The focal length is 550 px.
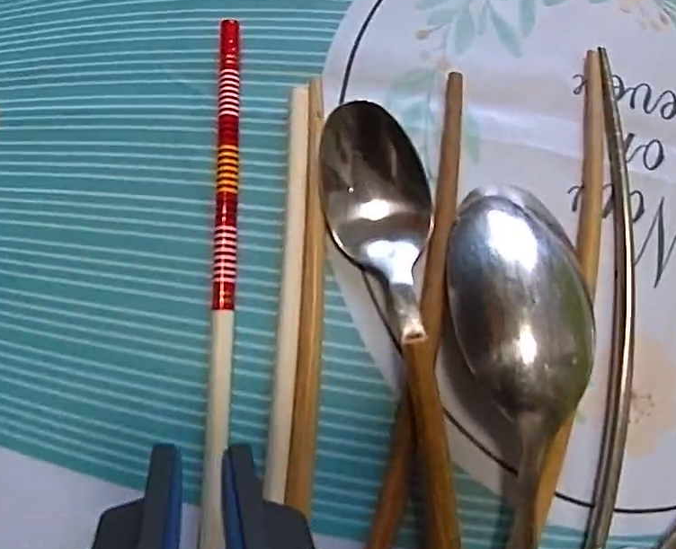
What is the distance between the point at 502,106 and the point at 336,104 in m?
0.049

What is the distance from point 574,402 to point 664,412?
0.039 m

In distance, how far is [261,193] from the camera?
151 mm

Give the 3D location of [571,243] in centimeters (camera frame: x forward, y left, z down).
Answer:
(14.1, -6.4, -0.9)

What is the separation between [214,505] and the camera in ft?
0.443

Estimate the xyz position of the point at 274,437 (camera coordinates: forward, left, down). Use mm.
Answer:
(135, 15, 41)

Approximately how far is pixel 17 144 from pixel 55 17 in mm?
54

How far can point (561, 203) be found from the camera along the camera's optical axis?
0.480 feet

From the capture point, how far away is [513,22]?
15.6 cm

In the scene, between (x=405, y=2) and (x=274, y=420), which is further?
(x=405, y=2)

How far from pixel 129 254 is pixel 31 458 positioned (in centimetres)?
7.0

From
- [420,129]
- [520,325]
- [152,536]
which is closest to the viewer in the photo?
[152,536]

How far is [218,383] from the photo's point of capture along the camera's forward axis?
0.139 metres

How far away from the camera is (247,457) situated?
0.112 m

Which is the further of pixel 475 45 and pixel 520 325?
pixel 475 45

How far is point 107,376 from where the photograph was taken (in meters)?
0.144

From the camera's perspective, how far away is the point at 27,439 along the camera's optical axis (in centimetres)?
14.2

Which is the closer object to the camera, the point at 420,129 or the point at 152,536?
the point at 152,536

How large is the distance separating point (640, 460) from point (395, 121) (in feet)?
0.376

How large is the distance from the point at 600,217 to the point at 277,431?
0.347 ft

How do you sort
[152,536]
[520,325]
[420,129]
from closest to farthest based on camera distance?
1. [152,536]
2. [520,325]
3. [420,129]

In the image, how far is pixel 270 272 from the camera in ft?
0.483

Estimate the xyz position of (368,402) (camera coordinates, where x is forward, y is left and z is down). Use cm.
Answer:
(14.0, -0.8, 3.3)
